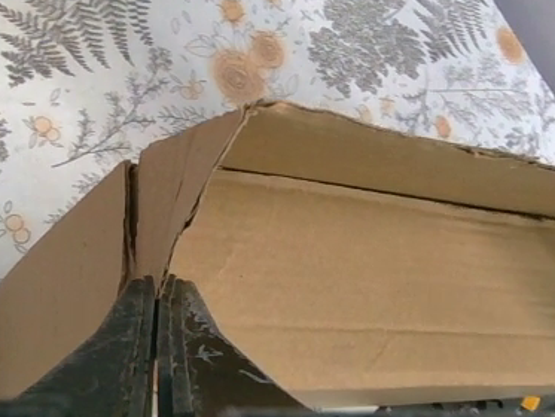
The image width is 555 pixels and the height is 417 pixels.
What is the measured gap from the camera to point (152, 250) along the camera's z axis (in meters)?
0.14

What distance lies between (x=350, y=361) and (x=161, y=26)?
29.9 cm

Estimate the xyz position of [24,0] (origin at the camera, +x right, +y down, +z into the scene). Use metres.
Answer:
(-0.150, -0.124, 0.361)

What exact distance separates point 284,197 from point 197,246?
0.03 meters

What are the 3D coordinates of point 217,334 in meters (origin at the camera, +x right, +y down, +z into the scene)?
(-0.010, 0.021, 0.104)

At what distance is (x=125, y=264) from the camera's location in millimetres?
150

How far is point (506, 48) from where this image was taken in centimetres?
69.0

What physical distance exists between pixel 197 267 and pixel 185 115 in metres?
0.26

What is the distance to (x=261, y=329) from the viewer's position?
0.18 metres

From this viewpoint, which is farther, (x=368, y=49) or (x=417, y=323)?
(x=368, y=49)

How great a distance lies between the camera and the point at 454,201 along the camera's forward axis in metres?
0.23

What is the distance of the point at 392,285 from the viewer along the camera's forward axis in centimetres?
20.7

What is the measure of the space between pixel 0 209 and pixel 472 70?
474 millimetres

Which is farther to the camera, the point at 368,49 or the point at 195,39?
the point at 368,49

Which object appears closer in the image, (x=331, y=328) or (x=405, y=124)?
(x=331, y=328)

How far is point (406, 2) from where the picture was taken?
1.993 feet

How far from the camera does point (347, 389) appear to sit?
192mm

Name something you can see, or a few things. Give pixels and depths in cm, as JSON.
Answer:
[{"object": "box", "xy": [433, 282], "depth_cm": 21.8}]
